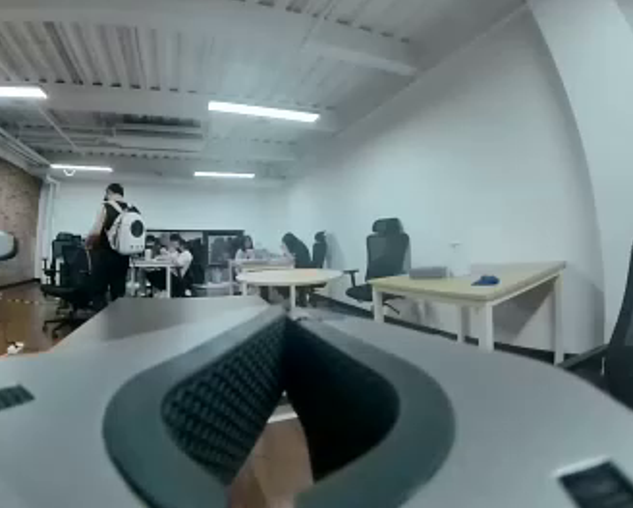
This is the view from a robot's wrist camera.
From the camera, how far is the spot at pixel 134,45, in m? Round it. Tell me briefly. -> 2.0 m.
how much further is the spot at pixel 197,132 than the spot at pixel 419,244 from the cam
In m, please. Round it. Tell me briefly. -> Something like 0.9 m.
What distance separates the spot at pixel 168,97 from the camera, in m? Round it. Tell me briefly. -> About 3.0 m.
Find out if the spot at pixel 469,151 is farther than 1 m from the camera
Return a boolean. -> true
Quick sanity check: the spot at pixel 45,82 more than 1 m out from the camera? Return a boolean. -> true
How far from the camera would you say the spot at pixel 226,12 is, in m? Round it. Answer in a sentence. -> Its depth is about 1.6 m.
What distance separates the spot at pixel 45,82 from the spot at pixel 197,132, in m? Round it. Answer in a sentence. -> The distance is about 2.3 m.
